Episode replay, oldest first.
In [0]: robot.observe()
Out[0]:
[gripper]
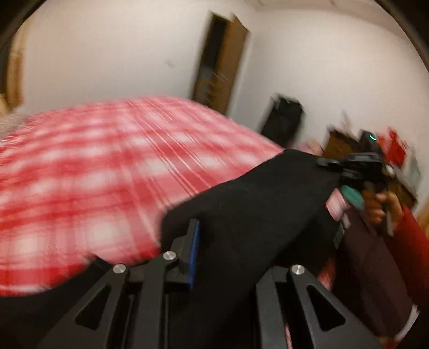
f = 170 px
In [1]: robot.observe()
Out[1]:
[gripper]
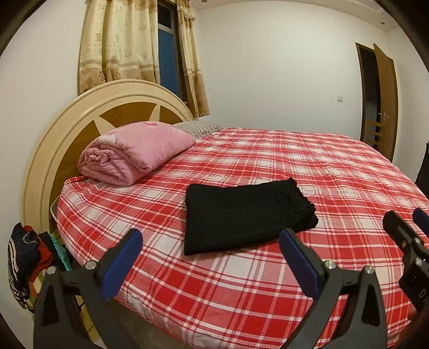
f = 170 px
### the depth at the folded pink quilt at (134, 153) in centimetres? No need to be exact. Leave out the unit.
57

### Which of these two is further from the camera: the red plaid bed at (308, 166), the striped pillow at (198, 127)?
striped pillow

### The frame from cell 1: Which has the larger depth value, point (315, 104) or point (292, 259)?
point (315, 104)

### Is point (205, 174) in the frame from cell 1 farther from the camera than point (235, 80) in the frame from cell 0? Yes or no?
No.

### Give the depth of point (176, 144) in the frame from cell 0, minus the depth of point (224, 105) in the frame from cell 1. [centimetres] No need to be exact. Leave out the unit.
-154

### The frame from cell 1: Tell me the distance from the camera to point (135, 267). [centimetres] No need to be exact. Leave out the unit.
29

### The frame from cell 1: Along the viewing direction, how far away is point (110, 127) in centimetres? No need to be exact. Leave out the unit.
90

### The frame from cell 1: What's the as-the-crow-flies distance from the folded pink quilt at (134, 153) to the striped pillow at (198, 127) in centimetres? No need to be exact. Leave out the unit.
81

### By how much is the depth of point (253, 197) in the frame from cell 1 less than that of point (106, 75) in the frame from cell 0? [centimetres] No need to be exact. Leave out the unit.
93

